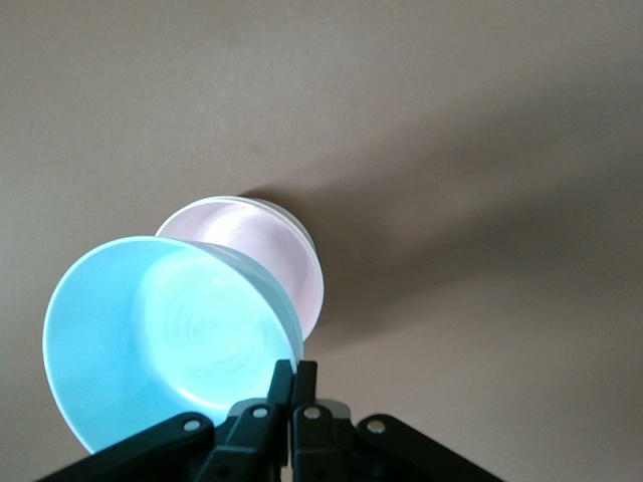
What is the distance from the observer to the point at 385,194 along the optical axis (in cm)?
27.2

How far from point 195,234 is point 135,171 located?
0.228ft

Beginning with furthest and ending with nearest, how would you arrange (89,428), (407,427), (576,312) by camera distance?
(576,312) > (89,428) > (407,427)

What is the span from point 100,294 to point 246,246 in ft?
0.392

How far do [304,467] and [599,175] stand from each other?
0.261 meters

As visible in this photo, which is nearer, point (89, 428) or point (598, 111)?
point (89, 428)

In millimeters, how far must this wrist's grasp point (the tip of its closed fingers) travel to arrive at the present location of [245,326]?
46

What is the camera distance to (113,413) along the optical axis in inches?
6.88

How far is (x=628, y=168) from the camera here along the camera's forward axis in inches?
9.66

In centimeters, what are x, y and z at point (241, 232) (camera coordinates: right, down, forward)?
(-5.9, -0.7, 28.1)

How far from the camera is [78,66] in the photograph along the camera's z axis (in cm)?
27.5

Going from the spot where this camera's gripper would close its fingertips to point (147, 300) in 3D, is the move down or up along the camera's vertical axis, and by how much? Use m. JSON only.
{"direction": "up", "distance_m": 0.031}

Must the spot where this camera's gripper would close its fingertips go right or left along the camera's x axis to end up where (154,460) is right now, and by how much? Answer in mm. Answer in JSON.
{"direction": "left", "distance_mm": 32}

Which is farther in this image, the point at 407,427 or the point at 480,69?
the point at 480,69

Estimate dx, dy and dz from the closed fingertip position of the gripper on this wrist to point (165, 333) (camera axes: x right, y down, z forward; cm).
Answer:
(-7.0, -1.3, 3.3)

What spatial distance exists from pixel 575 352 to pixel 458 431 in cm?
11.3

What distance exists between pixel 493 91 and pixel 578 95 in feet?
0.165

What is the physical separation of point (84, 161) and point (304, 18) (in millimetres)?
196

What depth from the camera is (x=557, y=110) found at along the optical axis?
0.241 m

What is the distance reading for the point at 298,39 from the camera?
0.249 meters

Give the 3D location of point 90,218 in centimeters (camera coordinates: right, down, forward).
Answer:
(-18.8, -2.0, 31.1)

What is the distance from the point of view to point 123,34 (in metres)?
0.264

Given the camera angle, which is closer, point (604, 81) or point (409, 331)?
point (604, 81)

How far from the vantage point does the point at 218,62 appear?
0.855 ft

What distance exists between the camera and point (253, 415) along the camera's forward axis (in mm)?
116

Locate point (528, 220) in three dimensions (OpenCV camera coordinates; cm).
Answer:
(14.0, -1.5, 26.4)

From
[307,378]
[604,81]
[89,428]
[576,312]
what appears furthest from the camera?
[576,312]
